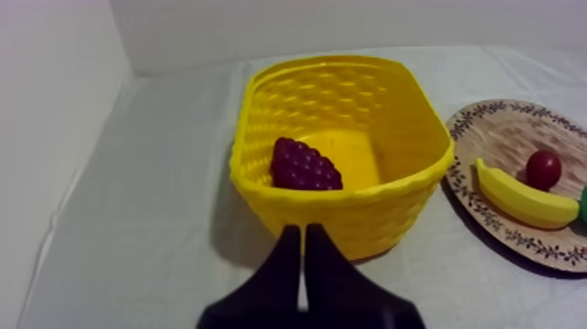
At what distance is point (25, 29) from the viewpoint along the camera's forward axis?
0.318 m

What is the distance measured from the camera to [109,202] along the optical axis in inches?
16.16

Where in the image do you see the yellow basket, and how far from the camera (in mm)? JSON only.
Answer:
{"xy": [367, 206], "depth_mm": 243}

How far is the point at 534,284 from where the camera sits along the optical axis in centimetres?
26.8

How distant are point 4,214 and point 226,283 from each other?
0.281 m

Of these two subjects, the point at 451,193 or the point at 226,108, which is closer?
the point at 451,193

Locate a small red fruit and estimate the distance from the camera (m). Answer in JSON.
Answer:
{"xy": [542, 167], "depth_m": 0.329}

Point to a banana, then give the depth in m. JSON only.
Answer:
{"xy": [522, 197], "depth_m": 0.304}

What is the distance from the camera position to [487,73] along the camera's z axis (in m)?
0.577

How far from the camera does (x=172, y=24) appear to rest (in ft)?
2.006

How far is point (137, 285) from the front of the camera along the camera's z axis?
31.6 cm

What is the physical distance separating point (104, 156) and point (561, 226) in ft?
2.137

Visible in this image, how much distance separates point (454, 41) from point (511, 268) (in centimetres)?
55.5

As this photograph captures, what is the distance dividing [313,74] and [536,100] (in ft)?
1.435

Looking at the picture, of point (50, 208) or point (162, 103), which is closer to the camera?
point (50, 208)

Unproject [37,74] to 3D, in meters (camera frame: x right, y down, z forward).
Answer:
(-0.353, -0.127, 0.356)

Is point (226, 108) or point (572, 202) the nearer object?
point (572, 202)

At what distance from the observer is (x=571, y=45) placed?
2.121 feet

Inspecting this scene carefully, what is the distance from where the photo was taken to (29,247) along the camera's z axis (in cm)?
32.2

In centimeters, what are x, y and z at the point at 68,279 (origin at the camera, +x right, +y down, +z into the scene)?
(-26.7, 13.4, 32.0)

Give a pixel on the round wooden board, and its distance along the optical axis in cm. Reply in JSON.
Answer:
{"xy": [499, 131], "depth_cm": 44.3}
